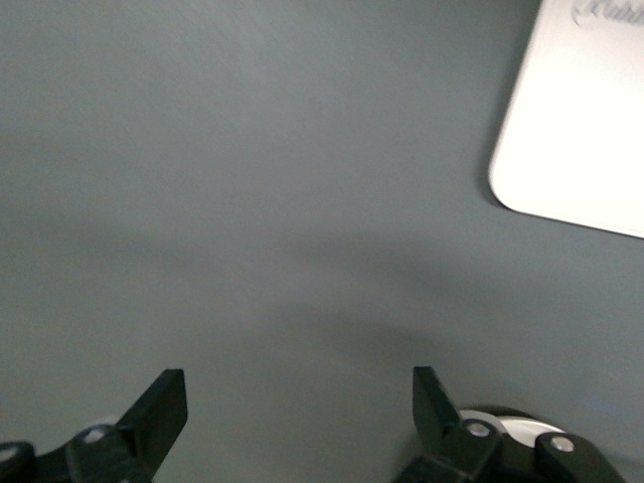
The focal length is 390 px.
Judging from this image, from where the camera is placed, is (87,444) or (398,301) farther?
(398,301)

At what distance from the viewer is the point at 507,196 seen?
35.2cm

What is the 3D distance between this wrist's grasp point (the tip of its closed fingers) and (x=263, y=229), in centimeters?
22.6

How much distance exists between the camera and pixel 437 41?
0.323 metres

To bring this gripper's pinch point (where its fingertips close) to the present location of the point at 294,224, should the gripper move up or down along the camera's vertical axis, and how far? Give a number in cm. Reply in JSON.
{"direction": "up", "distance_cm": 8.2}

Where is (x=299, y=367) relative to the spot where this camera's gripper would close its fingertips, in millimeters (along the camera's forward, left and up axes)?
(249, 17, -67)

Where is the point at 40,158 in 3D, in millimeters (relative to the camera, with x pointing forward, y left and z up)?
(354, 261, 80)

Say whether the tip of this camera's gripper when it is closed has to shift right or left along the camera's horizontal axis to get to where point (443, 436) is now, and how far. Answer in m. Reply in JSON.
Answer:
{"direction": "right", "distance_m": 0.045}

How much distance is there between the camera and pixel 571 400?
1.378 feet

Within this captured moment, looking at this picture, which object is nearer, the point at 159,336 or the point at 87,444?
the point at 87,444

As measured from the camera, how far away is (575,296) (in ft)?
1.267

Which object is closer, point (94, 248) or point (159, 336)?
point (94, 248)

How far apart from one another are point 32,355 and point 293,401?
283mm

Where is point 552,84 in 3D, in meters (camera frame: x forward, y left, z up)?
(0.325, -0.191, 0.136)

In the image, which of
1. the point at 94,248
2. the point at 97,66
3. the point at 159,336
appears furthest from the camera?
the point at 159,336

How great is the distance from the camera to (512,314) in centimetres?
39.2

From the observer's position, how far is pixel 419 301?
390mm

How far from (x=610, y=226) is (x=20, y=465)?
17.16 inches

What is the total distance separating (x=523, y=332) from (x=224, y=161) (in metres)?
0.341

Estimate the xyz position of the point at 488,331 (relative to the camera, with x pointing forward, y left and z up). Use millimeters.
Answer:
(398, -167, -88)

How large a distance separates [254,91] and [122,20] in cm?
12.1

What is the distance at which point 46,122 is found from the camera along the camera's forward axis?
34.5 cm

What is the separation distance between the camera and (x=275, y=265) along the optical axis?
1.249ft

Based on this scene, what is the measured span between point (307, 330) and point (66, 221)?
0.256m

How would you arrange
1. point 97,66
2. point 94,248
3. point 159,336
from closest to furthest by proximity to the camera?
point 97,66 → point 94,248 → point 159,336

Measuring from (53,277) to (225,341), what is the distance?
0.183 m

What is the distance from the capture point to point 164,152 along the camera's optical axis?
351 millimetres
